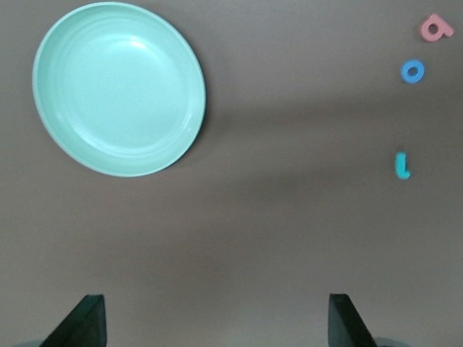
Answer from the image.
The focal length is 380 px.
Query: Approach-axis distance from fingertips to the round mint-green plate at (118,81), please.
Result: 29 centimetres
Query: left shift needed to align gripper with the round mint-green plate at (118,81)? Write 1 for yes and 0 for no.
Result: 1
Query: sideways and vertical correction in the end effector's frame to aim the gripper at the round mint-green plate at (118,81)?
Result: 14 centimetres to the left, then 13 centimetres up
